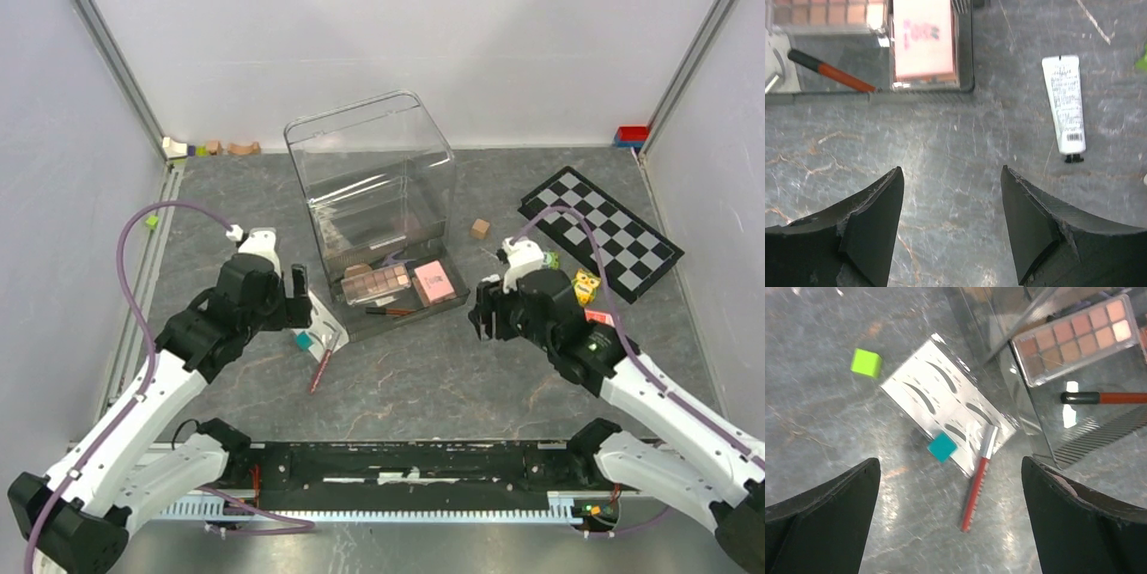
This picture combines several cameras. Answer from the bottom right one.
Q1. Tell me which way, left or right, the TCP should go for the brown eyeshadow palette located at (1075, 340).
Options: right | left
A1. right

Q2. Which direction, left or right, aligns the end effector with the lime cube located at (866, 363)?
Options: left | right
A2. left

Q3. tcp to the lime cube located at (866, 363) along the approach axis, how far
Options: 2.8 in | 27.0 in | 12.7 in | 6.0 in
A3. 6.0 in

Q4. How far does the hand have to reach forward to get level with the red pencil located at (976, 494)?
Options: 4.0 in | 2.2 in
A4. 2.2 in

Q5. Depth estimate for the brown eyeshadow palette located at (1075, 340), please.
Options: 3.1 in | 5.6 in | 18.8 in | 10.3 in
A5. 10.3 in

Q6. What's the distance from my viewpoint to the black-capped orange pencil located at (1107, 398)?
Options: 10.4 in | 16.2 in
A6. 10.4 in

